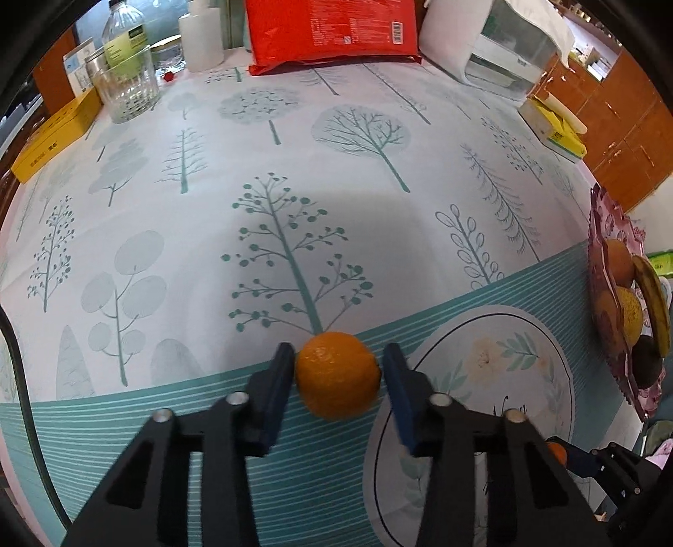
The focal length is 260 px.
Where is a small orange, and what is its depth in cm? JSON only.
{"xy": [337, 375], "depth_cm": 9.9}
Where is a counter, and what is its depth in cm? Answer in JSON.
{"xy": [295, 168], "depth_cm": 18.1}
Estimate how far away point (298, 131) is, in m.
0.199
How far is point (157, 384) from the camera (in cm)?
11.7
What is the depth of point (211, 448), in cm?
5.4
